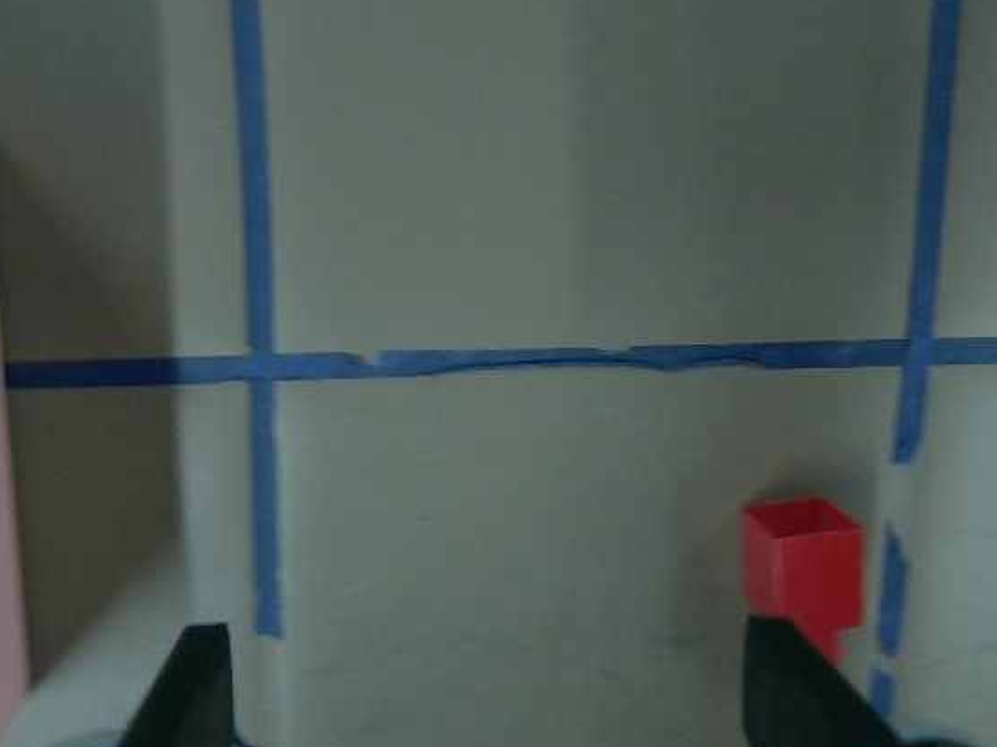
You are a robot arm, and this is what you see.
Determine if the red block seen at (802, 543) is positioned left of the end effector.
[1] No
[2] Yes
1
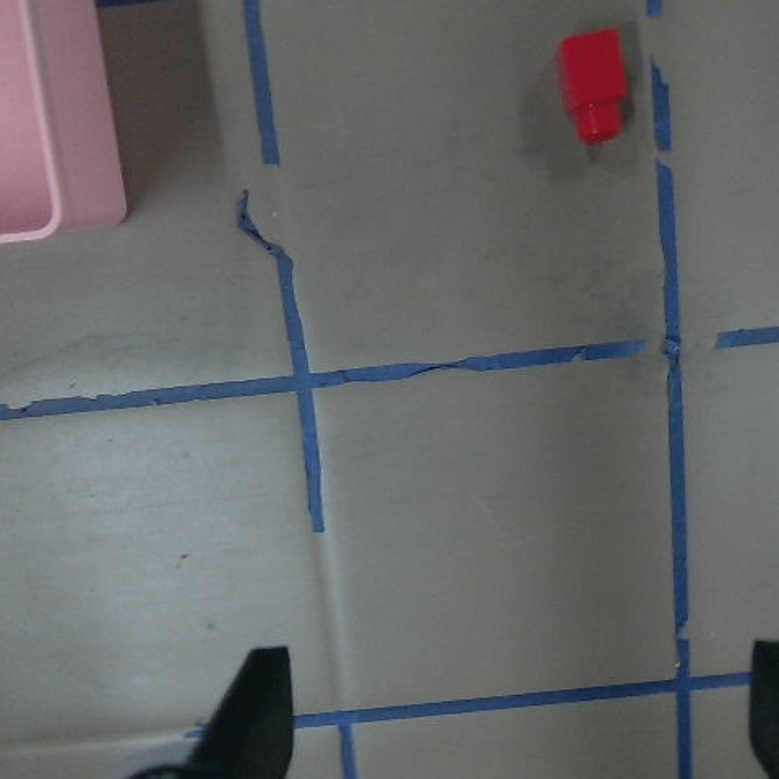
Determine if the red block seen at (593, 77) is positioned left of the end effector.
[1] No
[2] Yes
1
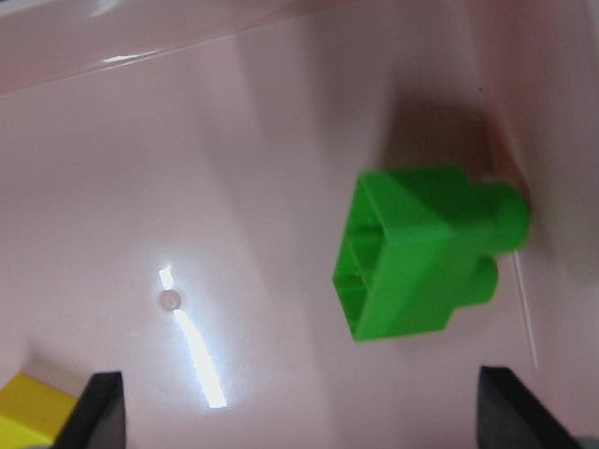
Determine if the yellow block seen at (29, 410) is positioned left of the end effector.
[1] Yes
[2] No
1
